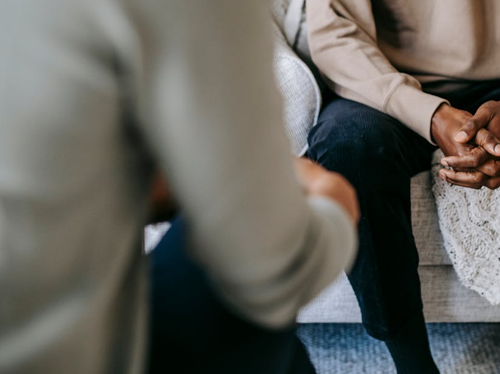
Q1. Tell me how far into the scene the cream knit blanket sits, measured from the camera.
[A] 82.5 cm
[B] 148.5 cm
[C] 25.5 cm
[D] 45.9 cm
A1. B

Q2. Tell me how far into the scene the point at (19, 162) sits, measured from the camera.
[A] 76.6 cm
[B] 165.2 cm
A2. A

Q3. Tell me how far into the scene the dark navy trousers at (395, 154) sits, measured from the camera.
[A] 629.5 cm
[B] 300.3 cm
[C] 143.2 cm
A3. C

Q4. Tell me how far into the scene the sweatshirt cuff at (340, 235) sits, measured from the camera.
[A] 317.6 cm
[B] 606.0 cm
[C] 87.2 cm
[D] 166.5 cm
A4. C

